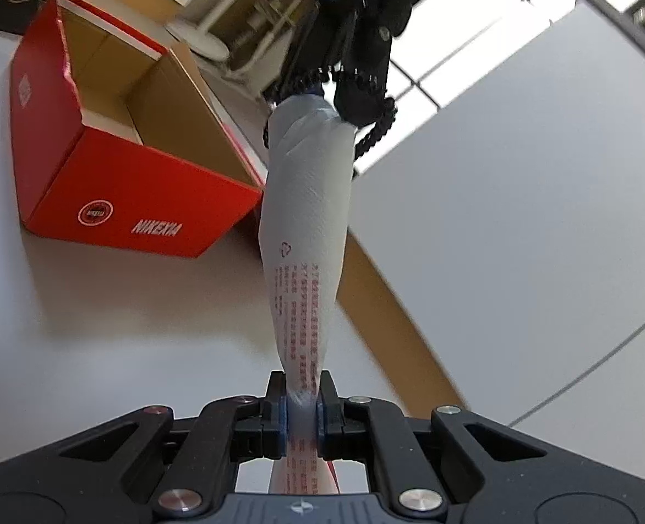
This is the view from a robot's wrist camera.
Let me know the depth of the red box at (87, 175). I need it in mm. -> Approximately 237 mm.
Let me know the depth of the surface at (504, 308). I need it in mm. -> Approximately 574 mm.
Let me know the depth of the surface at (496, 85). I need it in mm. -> Approximately 614 mm.
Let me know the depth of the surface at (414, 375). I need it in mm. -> Approximately 619 mm.
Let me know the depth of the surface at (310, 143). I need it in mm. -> Approximately 113 mm.
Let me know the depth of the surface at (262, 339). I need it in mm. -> Approximately 398 mm.
